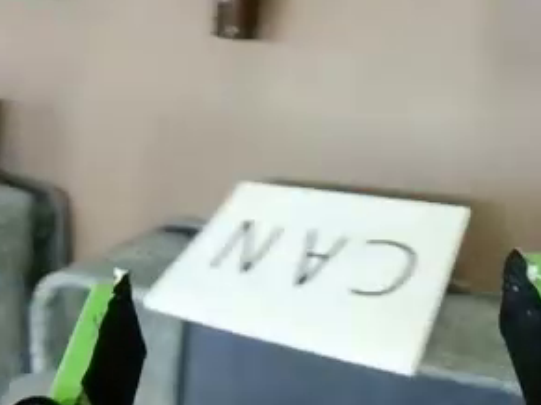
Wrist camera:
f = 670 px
Tell me: the surface at <302, 331> or the surface at <460, 277>, which is nearer the camera?
Answer: The surface at <302, 331>.
What is the distance between the camera and the surface at <445, 261> in cm?
Answer: 29.4 centimeters.
From the camera, how far is the surface at <316, 39> in cm?
Answer: 36.7 centimeters.
Distance of the surface at <521, 49> from the lens in cm?
Answer: 32.2 centimeters.
